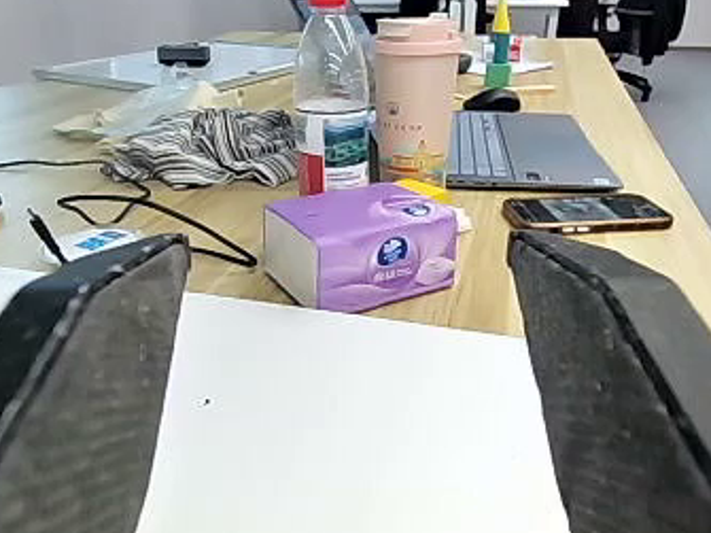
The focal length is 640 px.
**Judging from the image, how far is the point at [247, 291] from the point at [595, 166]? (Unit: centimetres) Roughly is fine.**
52 cm

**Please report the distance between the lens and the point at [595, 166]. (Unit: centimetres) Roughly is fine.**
83 cm

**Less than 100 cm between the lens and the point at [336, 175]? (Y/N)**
Y

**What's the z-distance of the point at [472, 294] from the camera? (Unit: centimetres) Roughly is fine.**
53 cm

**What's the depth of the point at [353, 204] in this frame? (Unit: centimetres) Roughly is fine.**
51 cm

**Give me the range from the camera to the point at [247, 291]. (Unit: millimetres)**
530 mm

